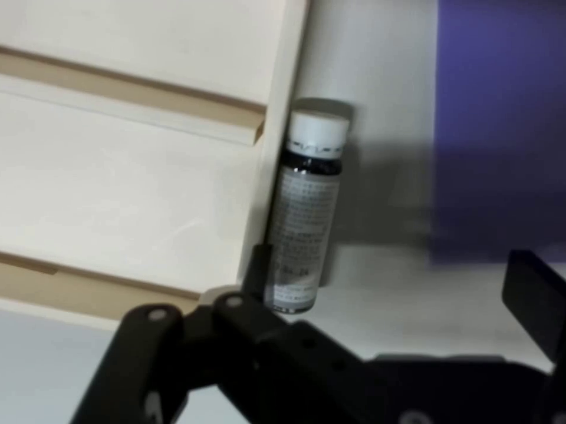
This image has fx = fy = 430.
Input: what depth is the white cap at
Output: 15.0 cm.
Input: What's the minimum gripper opening that fits around the white cap?
Output: 2.0 cm.
Input: Compute the depth of the small white-labelled bottle located at column 306, row 189 in camera coordinates.
Output: 15.5 cm.
